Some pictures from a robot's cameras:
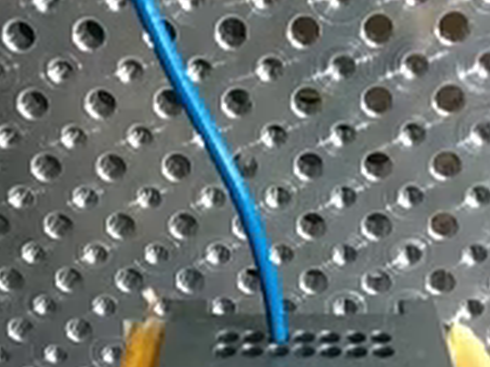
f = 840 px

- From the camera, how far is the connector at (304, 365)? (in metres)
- about 0.112 meters
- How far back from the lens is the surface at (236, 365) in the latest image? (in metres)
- about 0.113 meters
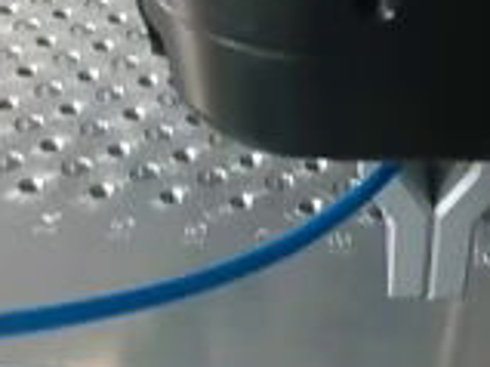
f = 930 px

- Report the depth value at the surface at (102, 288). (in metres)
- about 0.242 meters
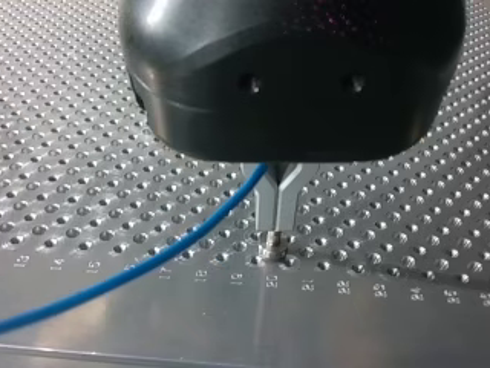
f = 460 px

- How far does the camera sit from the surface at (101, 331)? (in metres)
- about 0.225 meters
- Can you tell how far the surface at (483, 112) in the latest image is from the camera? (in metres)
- about 0.434 meters
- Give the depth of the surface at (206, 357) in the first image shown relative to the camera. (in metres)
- about 0.115 meters
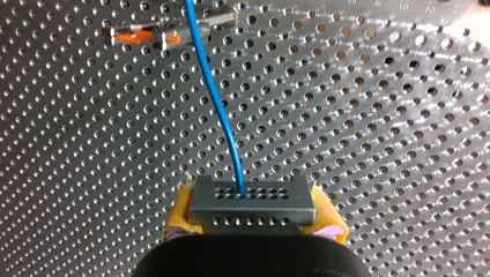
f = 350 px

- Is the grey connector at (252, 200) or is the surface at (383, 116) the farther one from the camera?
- the surface at (383, 116)
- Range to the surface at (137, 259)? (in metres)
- about 0.450 meters
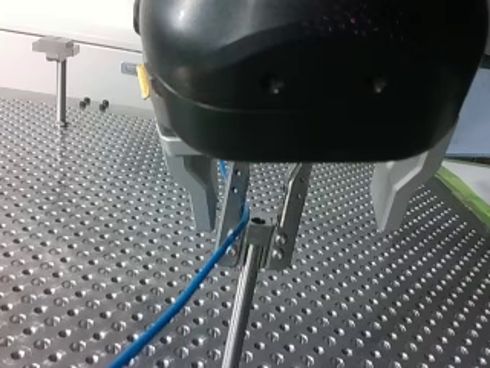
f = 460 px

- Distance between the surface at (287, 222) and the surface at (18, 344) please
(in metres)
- about 0.186 meters
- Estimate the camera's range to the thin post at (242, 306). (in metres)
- about 0.197 meters
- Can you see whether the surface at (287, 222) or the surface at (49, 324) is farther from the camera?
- the surface at (49, 324)
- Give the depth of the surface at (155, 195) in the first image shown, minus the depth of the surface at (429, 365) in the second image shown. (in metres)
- 0.048 meters
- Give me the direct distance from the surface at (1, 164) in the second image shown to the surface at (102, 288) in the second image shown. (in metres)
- about 0.067 meters
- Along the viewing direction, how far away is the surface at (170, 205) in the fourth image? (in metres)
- about 0.404 meters
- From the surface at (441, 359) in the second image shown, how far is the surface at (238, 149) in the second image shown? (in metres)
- about 0.100 meters
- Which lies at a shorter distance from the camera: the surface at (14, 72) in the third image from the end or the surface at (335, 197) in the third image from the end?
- the surface at (335, 197) in the third image from the end
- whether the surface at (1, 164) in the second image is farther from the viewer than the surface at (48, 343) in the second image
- yes
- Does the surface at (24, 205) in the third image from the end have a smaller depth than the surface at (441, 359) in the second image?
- no
